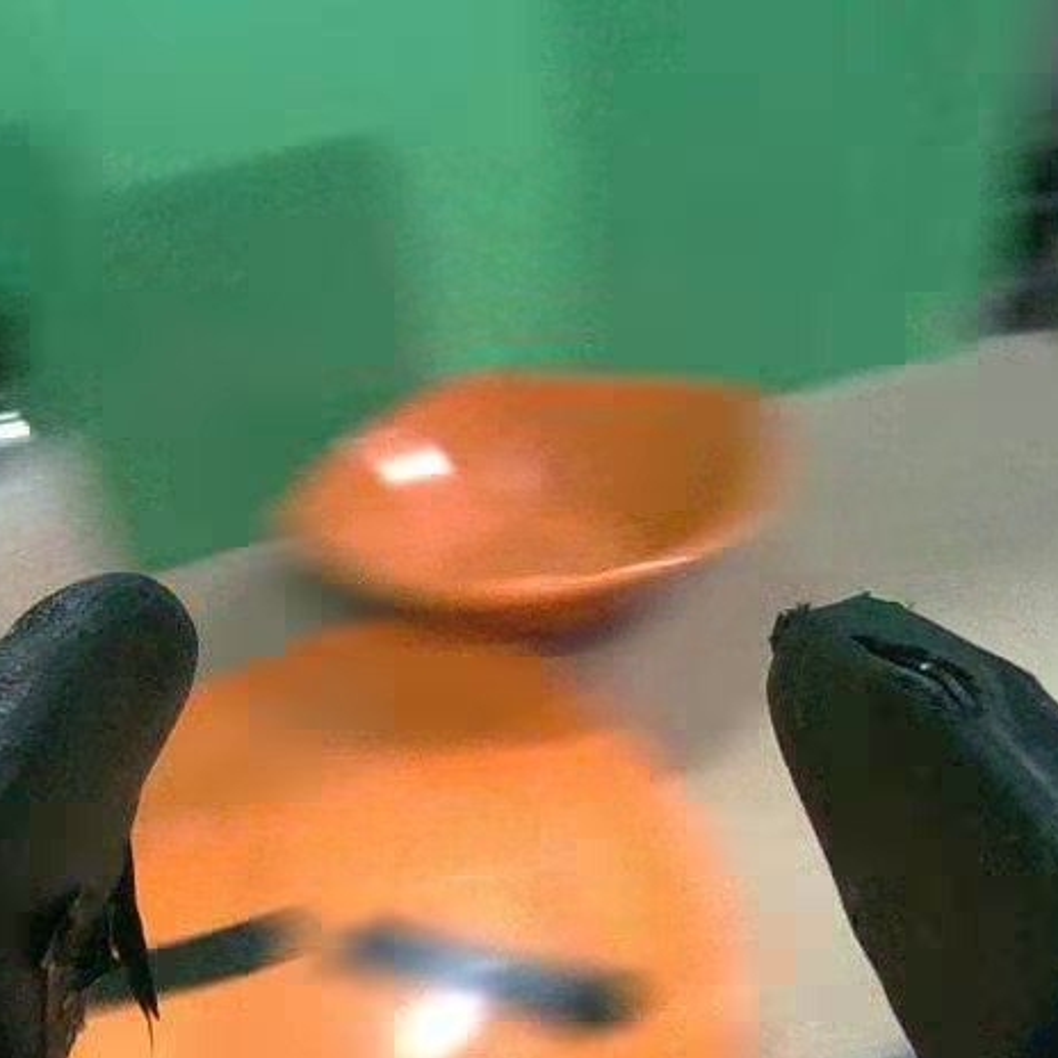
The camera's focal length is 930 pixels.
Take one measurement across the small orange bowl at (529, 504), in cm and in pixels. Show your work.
Physical span ≈ 18.8 cm
Edge pixels: (291, 496), (760, 513)
Span in pixels = √((760 - 291)² + (513 - 496)²) = 469 px
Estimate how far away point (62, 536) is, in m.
0.387
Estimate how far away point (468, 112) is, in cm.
42.2
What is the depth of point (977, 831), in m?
0.067
